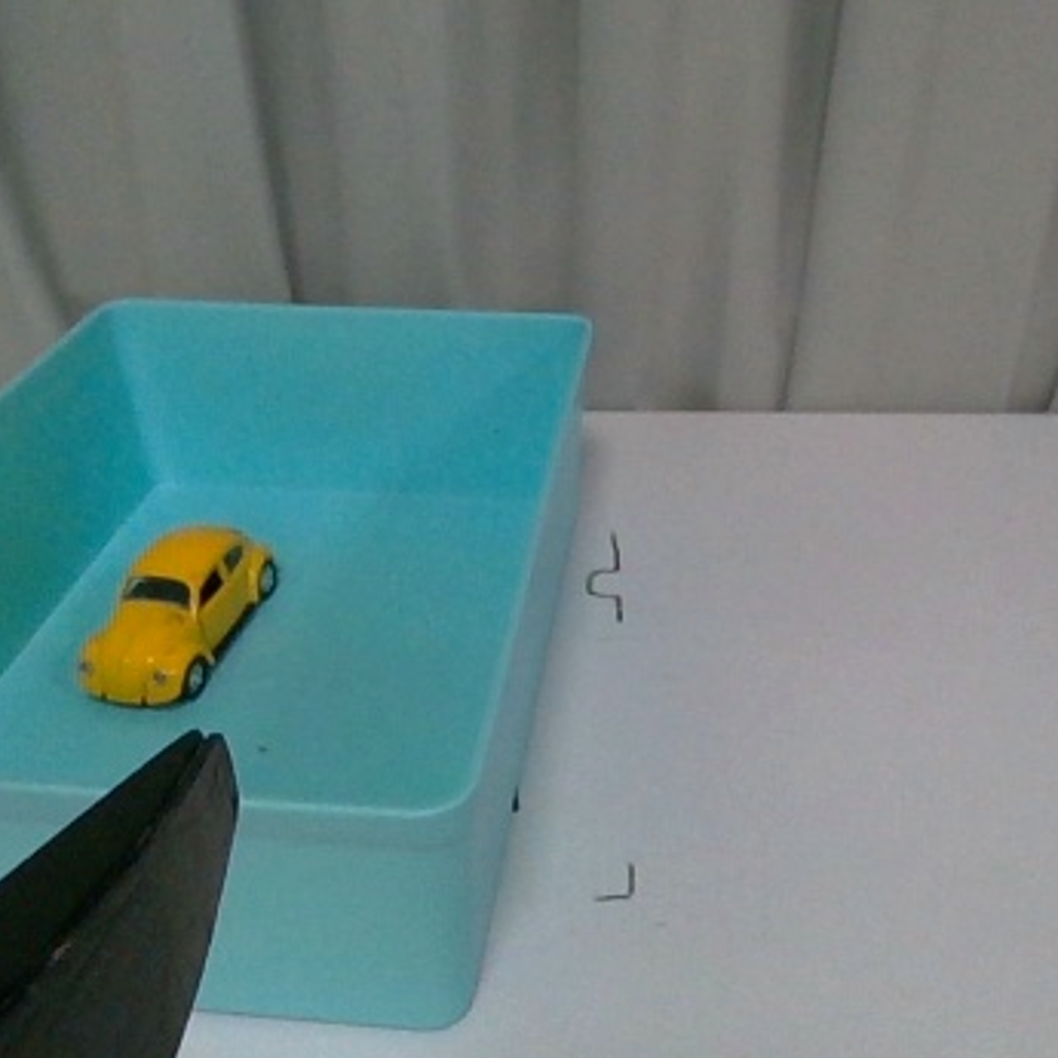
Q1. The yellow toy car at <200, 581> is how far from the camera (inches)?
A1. 19.0 in

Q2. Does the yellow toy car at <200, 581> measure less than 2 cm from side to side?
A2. no

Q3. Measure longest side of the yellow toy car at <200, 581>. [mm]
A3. 84 mm

